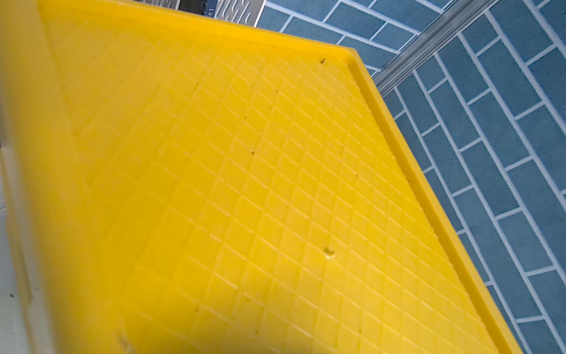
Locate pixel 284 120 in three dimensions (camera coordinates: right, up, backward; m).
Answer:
(-0.001, 0.022, -0.147)

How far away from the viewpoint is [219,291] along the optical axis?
8.3 cm

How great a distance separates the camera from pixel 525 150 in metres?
0.623

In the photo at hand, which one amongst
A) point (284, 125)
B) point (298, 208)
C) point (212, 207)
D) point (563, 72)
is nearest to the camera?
point (212, 207)

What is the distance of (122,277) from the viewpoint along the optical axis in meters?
0.069

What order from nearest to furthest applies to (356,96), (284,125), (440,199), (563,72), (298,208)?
(298,208) < (284,125) < (356,96) < (563,72) < (440,199)

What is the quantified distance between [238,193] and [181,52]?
0.061 metres

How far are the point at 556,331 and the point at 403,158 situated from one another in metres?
0.569

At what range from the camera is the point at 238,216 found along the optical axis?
0.335 feet

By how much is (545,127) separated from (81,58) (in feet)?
2.241

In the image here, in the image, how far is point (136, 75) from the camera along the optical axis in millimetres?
106

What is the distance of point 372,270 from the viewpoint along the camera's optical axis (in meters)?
0.130

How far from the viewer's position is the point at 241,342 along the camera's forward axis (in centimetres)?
8.0

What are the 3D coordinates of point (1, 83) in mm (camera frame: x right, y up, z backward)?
(-75, 25, -73)

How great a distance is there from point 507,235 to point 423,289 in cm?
57.1

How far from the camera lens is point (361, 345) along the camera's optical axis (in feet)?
0.350

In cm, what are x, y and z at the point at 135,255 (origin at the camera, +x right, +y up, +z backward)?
(-3.8, -1.9, -7.4)

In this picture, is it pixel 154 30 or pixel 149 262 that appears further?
pixel 154 30

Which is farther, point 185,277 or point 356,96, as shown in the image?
point 356,96

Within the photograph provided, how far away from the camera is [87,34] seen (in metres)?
0.102

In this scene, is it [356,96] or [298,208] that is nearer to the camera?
[298,208]

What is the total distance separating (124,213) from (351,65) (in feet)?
0.565

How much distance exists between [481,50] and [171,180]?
0.713 metres
